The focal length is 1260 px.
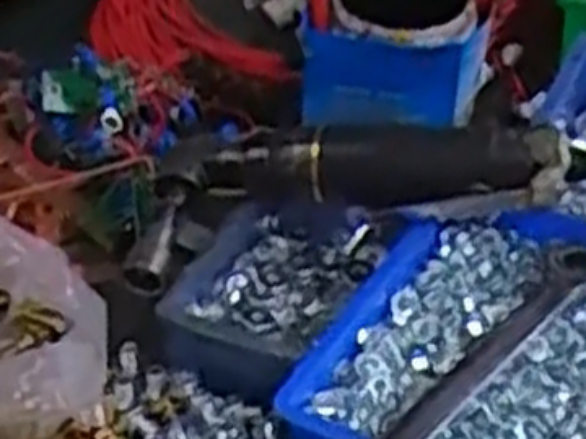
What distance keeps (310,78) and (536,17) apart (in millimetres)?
275

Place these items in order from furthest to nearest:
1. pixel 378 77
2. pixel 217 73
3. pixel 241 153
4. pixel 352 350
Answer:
pixel 217 73
pixel 378 77
pixel 241 153
pixel 352 350

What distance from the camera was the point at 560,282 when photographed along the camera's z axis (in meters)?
0.601

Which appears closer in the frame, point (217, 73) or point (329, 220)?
point (329, 220)

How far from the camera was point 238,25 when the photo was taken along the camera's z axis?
0.952 m

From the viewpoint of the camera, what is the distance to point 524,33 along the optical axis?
90.1 centimetres

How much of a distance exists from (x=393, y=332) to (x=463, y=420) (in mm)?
61

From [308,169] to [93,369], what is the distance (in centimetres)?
15.5

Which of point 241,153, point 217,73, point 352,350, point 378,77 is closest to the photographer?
point 352,350

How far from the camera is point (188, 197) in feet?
2.109

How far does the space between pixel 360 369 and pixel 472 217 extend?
116 mm

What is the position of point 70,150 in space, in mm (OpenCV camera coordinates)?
(-125, -39, 707)

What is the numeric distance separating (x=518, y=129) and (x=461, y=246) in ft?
0.205

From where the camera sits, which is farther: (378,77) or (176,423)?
(378,77)

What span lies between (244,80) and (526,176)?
234 millimetres

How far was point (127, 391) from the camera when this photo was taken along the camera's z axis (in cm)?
58.9

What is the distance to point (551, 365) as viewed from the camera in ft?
1.839

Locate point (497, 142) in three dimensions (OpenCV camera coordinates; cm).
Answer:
(9.6, -3.7, 60.3)

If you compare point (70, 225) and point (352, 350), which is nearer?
point (352, 350)

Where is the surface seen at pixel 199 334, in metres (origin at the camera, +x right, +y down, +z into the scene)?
(-0.043, 0.053, 0.583)

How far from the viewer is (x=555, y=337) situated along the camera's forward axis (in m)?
0.572

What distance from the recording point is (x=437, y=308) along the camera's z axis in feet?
1.938

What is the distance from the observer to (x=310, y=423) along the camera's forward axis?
1.713 ft
